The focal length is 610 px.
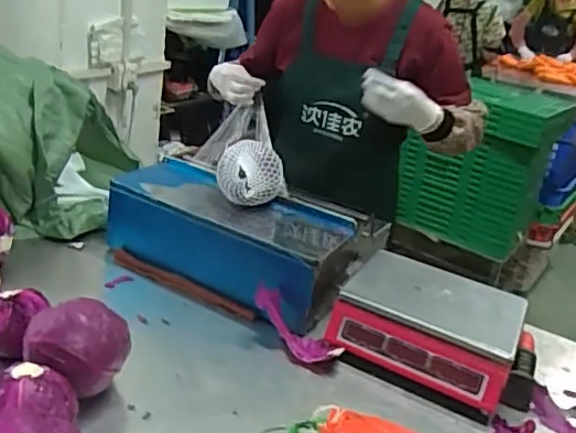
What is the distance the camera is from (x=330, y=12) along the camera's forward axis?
1.336 m

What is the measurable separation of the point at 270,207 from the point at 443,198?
1.287 m

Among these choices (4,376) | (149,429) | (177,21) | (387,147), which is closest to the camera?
(4,376)

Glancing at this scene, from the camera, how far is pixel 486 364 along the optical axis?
1002mm

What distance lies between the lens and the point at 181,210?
1169 millimetres

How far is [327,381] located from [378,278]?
0.237 meters

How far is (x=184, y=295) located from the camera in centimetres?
118.3

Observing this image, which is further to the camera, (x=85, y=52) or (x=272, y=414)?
(x=85, y=52)

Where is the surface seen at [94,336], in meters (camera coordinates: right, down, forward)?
(-0.274, 0.169, 0.861)

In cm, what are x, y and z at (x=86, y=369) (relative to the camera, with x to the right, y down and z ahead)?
(-28.3, 21.4, 85.7)

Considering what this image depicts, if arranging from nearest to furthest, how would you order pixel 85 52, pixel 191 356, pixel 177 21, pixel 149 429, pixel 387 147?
pixel 149 429 < pixel 191 356 < pixel 387 147 < pixel 85 52 < pixel 177 21

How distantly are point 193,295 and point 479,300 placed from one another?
1.733 feet

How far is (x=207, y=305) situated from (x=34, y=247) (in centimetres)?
42.6

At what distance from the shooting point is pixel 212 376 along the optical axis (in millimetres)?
1000

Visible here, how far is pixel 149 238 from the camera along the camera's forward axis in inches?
48.34

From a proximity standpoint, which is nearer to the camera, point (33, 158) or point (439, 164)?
point (33, 158)

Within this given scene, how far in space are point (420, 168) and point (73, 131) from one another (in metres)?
1.335

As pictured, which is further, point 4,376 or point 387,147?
point 387,147

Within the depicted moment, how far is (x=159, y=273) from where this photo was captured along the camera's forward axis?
47.76 inches

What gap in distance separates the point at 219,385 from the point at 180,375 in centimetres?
6.6

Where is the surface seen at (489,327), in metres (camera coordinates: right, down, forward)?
(0.335, 0.184, 1.059)

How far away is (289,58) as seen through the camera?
1406 mm

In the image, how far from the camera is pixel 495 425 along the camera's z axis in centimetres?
98.8
